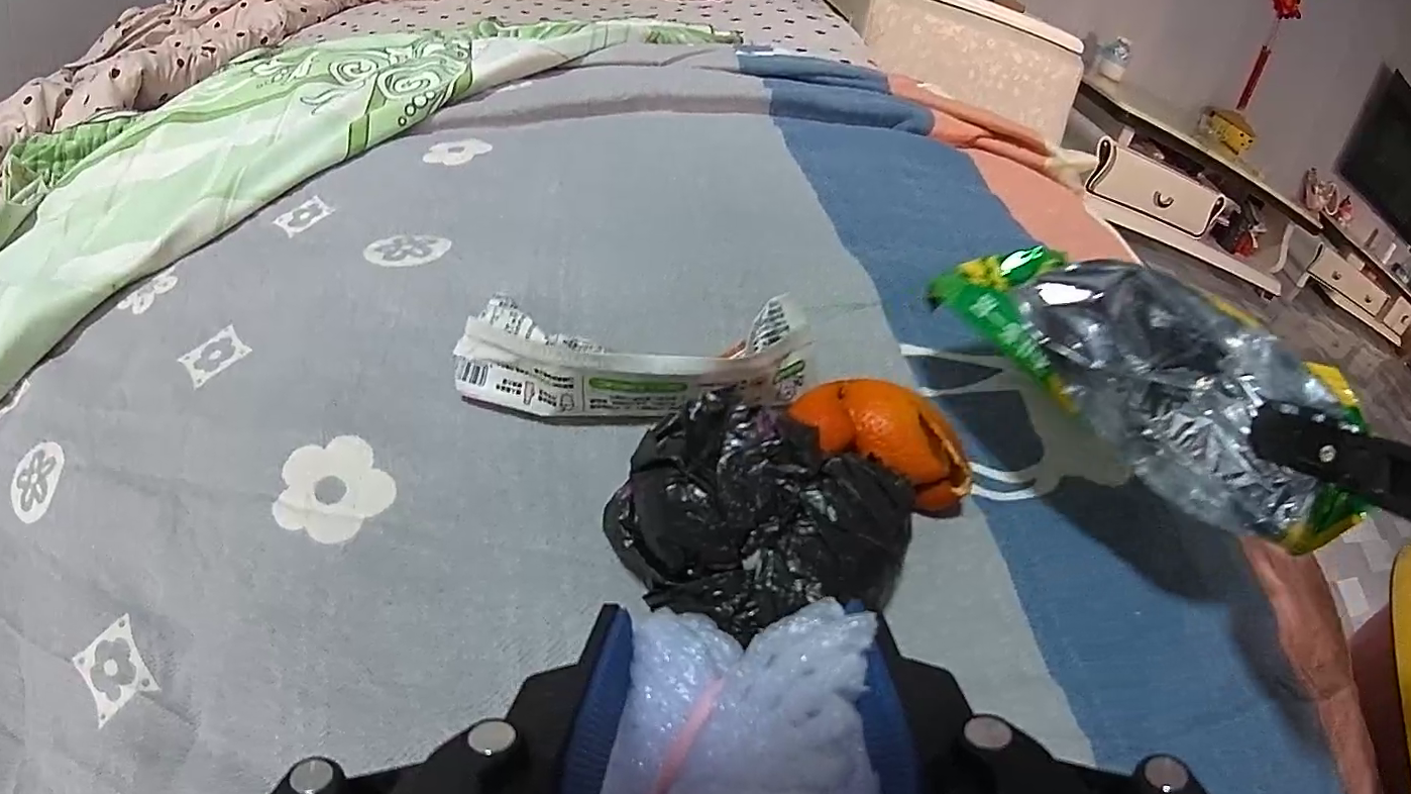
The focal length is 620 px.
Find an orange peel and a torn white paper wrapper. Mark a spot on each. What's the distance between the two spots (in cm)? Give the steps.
Orange peel: at (878, 429), depth ≈ 18.8 cm
Torn white paper wrapper: at (626, 374), depth ≈ 20.1 cm
Gap in the image plane ≈ 8.2 cm
Depth gap = 20.1 - 18.8 = 1.3 cm
Straight-line distance = √(gap in the image plane² + depth gap²) = √(8.2² + 1.3²) = 8.3 cm
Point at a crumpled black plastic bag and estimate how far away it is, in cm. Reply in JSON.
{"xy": [757, 515], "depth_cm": 15.1}
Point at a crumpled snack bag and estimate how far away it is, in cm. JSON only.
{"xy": [1171, 394], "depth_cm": 14.8}
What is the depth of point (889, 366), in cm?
24.6
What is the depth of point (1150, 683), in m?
0.162
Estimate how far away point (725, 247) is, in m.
0.290
